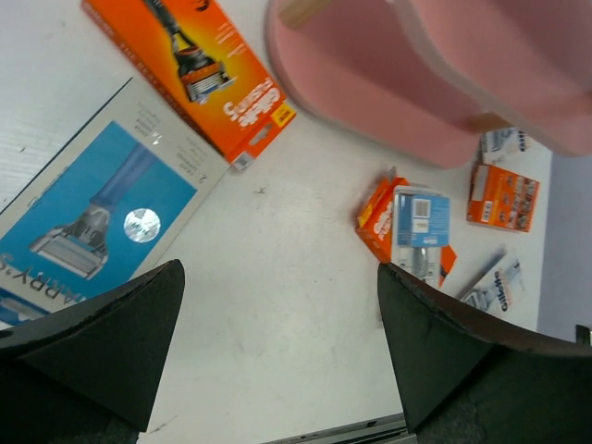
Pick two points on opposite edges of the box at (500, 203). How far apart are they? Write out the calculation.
Actual size ≈ 9.9 cm
Opposite edges: (496, 227), (507, 171)
Size in the image = √((507 − 496)² + (227 − 171)²) = 57 px
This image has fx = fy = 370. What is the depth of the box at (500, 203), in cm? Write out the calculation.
Distance from the camera = focal length × actual size / size in the image = 370 × 9.9 / 57 = 64.3 cm
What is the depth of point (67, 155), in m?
0.278
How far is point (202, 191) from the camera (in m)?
0.337
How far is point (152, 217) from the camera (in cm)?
31.3
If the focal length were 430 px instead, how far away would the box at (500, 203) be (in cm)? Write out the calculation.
Distance from the camera = focal length × actual size / size in the image = 430 × 9.9 / 57 = 74.7 cm
